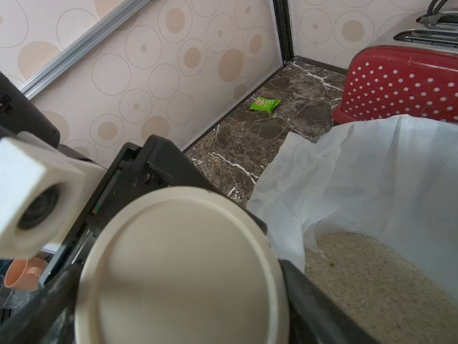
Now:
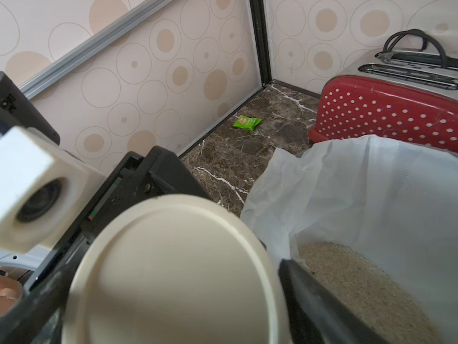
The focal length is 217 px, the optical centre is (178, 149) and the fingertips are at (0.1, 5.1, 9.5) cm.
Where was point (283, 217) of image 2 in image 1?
[294, 207]
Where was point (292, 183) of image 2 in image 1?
[305, 171]
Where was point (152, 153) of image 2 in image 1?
[148, 143]
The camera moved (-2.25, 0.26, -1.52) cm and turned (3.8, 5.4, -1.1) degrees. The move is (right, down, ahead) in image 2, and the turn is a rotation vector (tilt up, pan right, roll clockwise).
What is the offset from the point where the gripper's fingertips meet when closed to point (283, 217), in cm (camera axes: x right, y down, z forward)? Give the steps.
In image 1: (294, 207)
Lens distortion: small
With the camera's turn undone = (294, 207) rotated by (-3.8, -5.4, 1.1) degrees = (270, 222)
Disparity in x = 270 - 283 = -13 px
Pixels from centre = 270 - 178 = 92 px
Depth = (focal length * move right - pixels from centre * move ahead) / disparity = (217 * (-2.25) - 92 * (-1.52)) / (-13) = (-488.25 - (-139.84)) / (-13) = -348.41 / (-13) = 26.8 cm
Right of the camera ~ 12.9 cm
Down from the camera ~ 7.7 cm
From the fingertips = (right, down, depth) - fingertips = (12.9, 7.7, 26.8) - (0.1, 5.1, 9.5) = (12.8, 2.6, 17.3) cm
Between the fingers? no
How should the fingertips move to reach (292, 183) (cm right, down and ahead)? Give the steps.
In image 1: (305, 171)
Lens distortion: small
With the camera's turn undone = (305, 171) rotated by (-3.8, -5.4, 1.1) degrees = (279, 186)
Disparity in x = 279 - 292 = -13 px
Pixels from centre = 279 - 178 = 101 px
Depth = (focal length * move right - pixels from centre * move ahead) / disparity = (217 * (-2.25) - 101 * (-1.52)) / (-13) = (-488.25 - (-153.52)) / (-13) = -334.73 / (-13) = 25.7 cm
Right of the camera ~ 13.5 cm
Down from the camera ~ 3.7 cm
From the fingertips = (right, down, depth) - fingertips = (13.5, 3.7, 25.7) - (0.1, 5.1, 9.5) = (13.4, -1.4, 16.2) cm
Between the fingers? no
